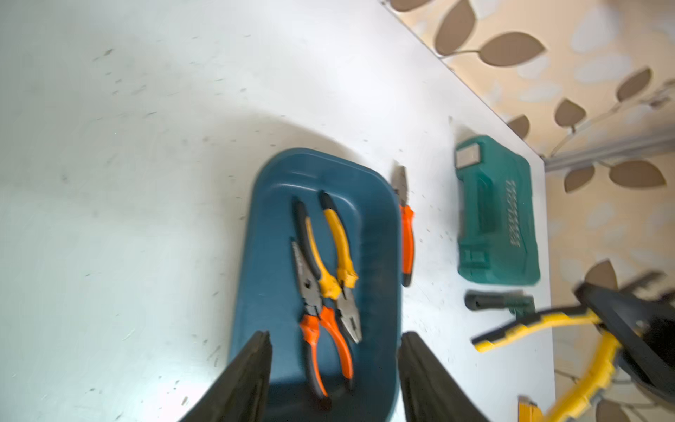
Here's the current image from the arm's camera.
What left-right shift would put the TCP in line with the green tool case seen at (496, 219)?
10.7 inches to the right
How far ahead of your fingertips is the green tool case, counting only the way the gripper faces?
roughly 11.3 inches
